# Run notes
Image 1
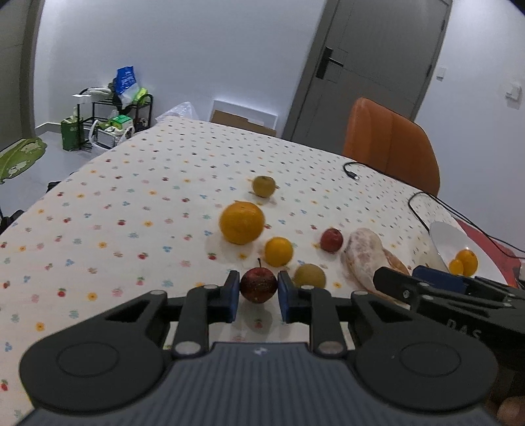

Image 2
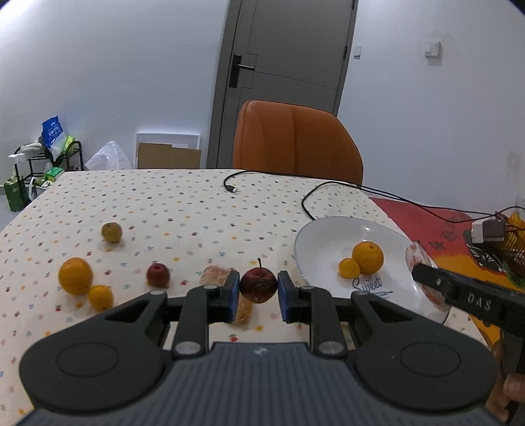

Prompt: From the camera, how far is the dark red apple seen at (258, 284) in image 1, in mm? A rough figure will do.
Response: 138

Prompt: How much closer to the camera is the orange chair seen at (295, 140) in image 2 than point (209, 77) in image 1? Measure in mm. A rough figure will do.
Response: 747

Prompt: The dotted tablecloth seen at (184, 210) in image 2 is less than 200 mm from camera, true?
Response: No.

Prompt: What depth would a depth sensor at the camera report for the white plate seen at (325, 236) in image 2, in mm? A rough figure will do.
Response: 313

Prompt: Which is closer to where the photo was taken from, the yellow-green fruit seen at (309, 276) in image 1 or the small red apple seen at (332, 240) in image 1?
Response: yellow-green fruit

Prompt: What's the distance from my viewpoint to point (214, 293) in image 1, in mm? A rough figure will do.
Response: 103

